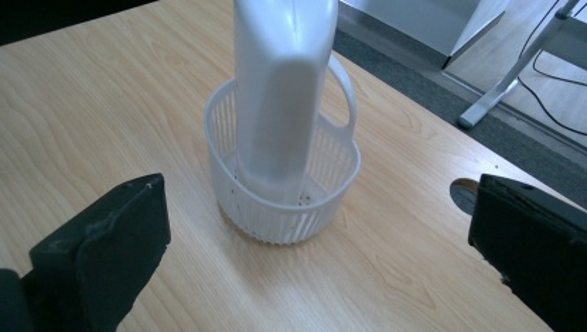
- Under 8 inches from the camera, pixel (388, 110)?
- no
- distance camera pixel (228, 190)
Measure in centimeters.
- Maybe 22.8 centimeters.
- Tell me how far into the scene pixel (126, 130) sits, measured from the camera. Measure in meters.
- About 0.339 meters.
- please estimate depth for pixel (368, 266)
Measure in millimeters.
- Maybe 275 millimeters.
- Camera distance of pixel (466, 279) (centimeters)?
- Estimated at 27.7 centimeters.
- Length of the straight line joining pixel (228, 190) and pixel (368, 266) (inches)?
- Close to 5.7 inches.
